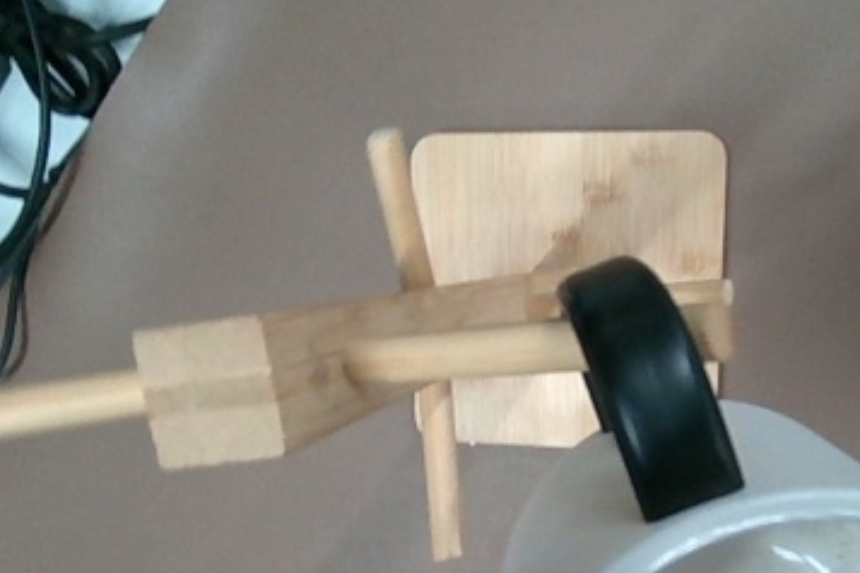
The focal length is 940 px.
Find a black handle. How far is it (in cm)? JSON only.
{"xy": [649, 386], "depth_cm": 13.1}
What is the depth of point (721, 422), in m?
0.133
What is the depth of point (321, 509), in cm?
53.7
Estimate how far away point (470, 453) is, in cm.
51.5
